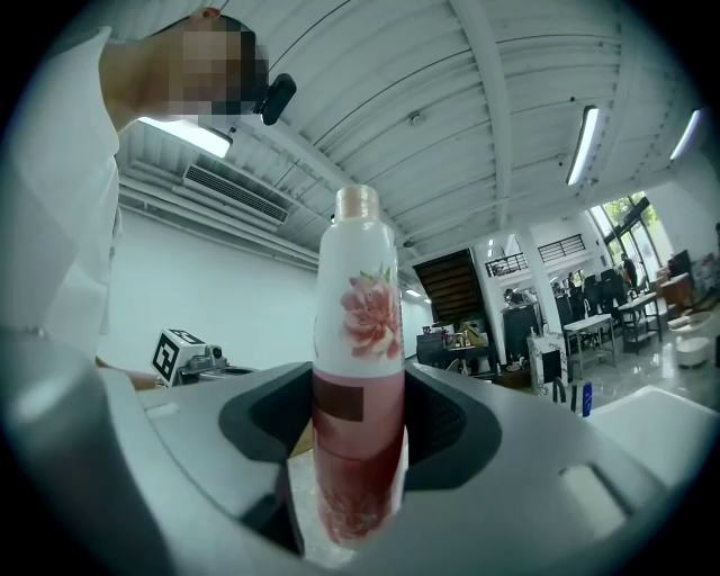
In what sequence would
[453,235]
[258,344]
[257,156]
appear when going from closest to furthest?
[257,156], [258,344], [453,235]

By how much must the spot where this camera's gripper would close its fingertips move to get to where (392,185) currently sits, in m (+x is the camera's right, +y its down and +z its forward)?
(0.365, -1.237, 1.760)

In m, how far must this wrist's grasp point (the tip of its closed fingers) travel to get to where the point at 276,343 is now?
2.653

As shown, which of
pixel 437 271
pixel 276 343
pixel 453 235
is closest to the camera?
pixel 276 343

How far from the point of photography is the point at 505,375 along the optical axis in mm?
2027

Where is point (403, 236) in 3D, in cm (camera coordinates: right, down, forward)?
(67.6, -76.7, 271.0)

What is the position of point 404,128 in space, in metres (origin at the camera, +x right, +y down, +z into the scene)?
(0.383, -1.408, 1.206)

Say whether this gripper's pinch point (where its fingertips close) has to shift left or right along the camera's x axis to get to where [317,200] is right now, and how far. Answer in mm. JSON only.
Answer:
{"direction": "left", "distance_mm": 557}

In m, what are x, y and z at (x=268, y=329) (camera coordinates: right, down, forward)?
(-1.368, 0.669, 2.241)

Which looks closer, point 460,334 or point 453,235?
point 460,334

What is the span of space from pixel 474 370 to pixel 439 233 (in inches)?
101.76

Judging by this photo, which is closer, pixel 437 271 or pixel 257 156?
pixel 257 156

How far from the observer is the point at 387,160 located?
1537 mm

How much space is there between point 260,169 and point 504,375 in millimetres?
4299

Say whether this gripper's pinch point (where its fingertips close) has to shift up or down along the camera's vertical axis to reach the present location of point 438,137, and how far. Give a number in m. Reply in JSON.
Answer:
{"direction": "up", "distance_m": 1.475}

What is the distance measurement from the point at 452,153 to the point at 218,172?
2.531 metres

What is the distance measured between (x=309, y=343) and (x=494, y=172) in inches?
147.23

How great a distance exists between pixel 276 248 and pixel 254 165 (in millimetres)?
1170

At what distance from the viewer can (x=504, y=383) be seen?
2.000m

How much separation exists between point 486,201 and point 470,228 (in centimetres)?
73.2

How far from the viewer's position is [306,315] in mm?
2852

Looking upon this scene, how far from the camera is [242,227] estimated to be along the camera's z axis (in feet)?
5.818

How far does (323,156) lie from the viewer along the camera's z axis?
139.0 cm

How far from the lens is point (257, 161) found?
1.310 meters

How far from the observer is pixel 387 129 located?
1220 mm

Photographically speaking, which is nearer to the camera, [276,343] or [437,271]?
[276,343]

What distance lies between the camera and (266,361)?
207.5cm
